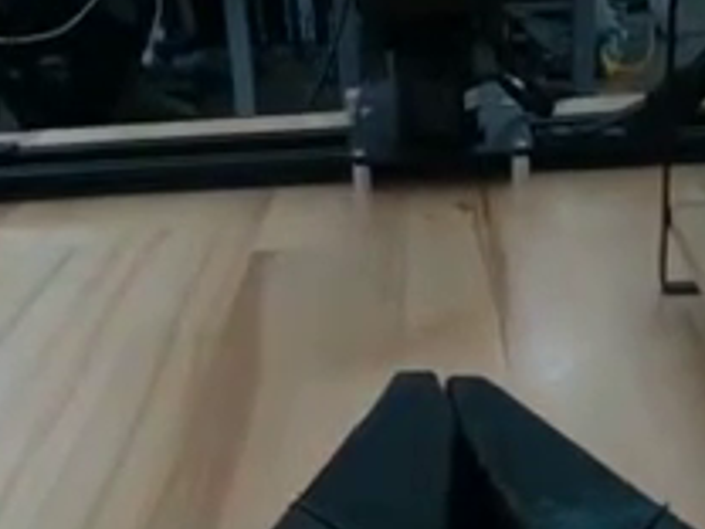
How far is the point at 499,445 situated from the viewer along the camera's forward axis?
8.7 cm

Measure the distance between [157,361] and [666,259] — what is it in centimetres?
26.9

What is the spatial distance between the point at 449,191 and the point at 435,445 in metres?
0.64

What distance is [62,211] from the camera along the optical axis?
74.2cm

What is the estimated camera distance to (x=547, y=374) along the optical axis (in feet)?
1.59

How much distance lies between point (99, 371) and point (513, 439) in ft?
1.49

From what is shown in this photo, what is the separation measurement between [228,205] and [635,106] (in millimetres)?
285

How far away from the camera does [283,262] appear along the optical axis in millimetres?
626

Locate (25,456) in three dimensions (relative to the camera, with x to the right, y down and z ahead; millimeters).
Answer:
(-135, 79, 456)

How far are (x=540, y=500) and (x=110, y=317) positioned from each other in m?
0.52

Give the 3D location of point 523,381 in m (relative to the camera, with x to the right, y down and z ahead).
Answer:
(0.074, 0.051, 0.478)

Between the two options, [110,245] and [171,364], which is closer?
[171,364]

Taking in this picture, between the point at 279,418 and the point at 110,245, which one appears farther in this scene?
the point at 110,245

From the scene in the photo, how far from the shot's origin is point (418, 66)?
0.72 metres

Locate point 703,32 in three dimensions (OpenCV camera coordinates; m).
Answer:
(0.225, -0.149, 0.698)

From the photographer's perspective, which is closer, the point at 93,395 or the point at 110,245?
the point at 93,395

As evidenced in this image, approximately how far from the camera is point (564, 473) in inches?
3.23

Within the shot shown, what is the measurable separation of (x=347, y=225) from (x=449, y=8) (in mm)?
153

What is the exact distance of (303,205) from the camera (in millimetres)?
715

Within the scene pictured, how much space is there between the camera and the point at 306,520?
7.3 centimetres

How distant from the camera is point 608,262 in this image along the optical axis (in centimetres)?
59.0
